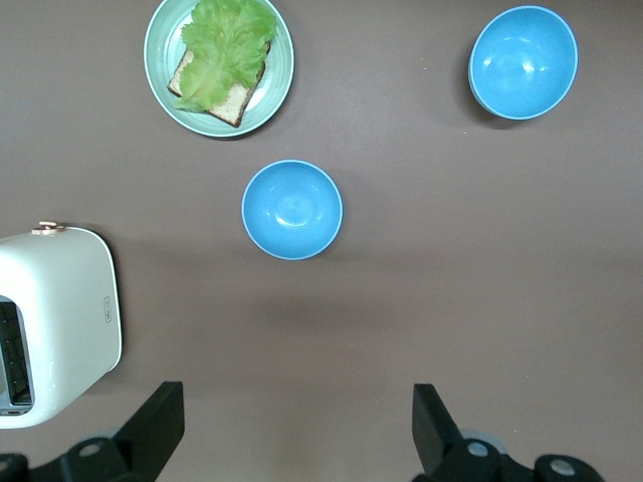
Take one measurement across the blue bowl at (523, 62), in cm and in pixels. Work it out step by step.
Real size ≈ 13.5 cm
Edge pixels: (469, 62), (577, 62)
Apparent size = 577 − 469 = 108 px
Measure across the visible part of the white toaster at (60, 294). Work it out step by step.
Real size ≈ 24.9 cm
Edge pixels: (60, 226), (60, 410)
Apparent size = 410 − 226 = 184 px
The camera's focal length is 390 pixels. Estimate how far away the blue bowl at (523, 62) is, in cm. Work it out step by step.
Depth = focal length × real size / apparent size = 390 × 13.5 / 108 = 48.8 cm
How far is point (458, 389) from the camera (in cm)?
62.1
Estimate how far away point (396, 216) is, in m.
0.572
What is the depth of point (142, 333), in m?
0.614
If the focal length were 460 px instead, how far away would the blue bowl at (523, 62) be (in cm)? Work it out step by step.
Depth = focal length × real size / apparent size = 460 × 13.5 / 108 = 57.5 cm
